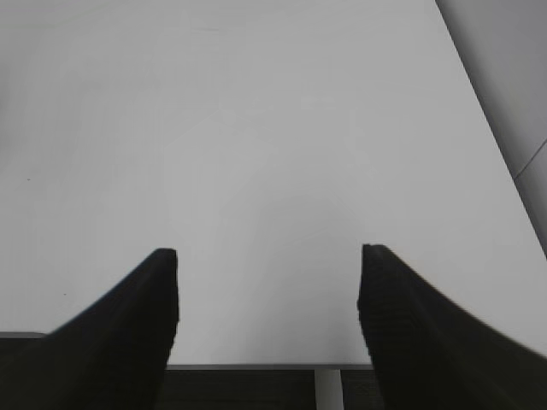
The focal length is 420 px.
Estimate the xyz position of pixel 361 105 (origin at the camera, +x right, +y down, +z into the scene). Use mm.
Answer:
(91, -89, 445)

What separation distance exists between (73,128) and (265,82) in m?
0.196

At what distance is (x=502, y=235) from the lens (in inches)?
14.43

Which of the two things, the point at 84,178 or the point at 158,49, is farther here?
the point at 158,49

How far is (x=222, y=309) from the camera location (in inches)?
12.14

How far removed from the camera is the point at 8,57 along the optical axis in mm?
440

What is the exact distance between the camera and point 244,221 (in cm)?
35.2

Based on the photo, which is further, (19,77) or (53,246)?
(19,77)

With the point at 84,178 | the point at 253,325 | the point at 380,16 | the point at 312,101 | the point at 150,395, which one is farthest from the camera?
the point at 380,16

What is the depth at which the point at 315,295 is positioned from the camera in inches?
12.65

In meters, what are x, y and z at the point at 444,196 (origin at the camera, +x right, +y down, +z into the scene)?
(0.154, 0.006, 0.386)

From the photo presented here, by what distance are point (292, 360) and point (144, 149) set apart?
226mm

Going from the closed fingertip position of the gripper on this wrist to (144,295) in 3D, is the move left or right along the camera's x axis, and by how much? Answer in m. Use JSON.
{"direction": "left", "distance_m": 0.027}

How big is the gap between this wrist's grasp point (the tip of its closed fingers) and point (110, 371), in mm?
56

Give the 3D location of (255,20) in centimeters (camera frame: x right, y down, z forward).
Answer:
(-2.5, -20.6, 51.5)

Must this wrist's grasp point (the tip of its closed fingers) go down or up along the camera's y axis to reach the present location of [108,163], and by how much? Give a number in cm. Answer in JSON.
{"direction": "up", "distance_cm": 4.9}

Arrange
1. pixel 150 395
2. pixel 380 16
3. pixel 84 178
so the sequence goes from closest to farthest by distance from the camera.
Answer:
pixel 150 395 → pixel 84 178 → pixel 380 16

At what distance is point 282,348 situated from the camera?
0.973 ft

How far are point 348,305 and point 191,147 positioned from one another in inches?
7.85

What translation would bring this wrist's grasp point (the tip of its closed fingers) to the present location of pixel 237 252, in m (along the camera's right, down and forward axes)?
(-0.030, 0.025, 0.215)

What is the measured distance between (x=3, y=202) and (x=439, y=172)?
1.254 feet

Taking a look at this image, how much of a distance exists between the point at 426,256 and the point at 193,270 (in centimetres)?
19.0

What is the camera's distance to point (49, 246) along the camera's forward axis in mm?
326

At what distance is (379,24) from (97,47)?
33.7cm

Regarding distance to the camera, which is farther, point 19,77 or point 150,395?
point 19,77

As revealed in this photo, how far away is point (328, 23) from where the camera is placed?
52.3 cm

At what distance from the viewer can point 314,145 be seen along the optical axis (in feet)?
1.336
